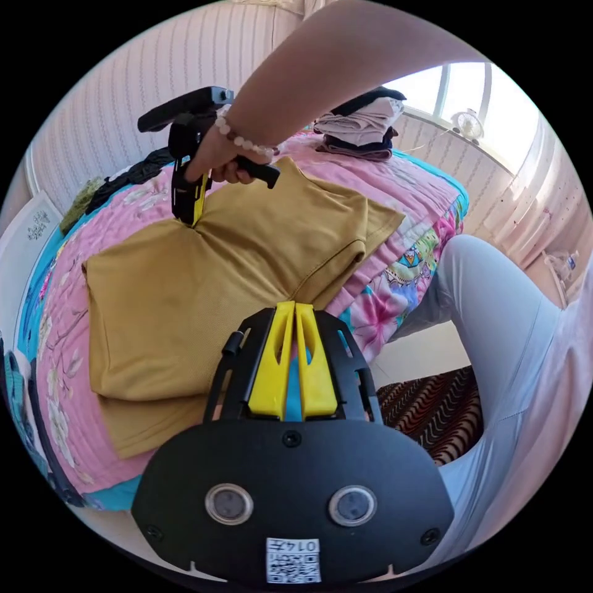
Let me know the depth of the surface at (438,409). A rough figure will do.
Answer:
10 inches
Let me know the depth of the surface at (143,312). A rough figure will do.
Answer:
6 inches
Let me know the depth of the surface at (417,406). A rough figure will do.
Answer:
13 inches
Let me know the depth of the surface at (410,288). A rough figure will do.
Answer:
11 inches
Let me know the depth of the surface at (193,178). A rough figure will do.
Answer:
6 inches
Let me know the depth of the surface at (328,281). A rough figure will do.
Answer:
8 inches
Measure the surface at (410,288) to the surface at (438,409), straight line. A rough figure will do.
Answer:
11 inches
